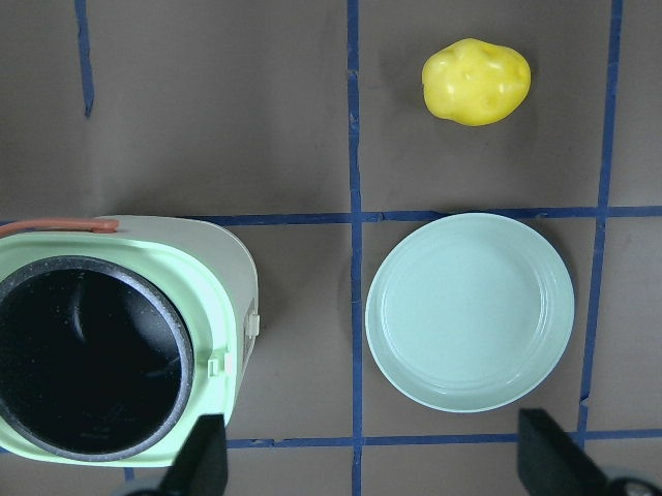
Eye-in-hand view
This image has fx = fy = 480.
Input: Quick one: fingertip distance to the cooker seen at (113, 340) in centimeters? Round it. Tell me briefly.
Output: Estimated at 34 cm.
Input: Along the gripper's axis, how far is the small white latch button seen at (252, 324) ahead of the jaws in centimeters? Round it. Use a full sentence.
Output: The small white latch button seen at (252, 324) is 23 cm ahead.
Input: hmm, the small white latch button seen at (252, 324)... left of my hand or right? Tell me briefly.
Output: left
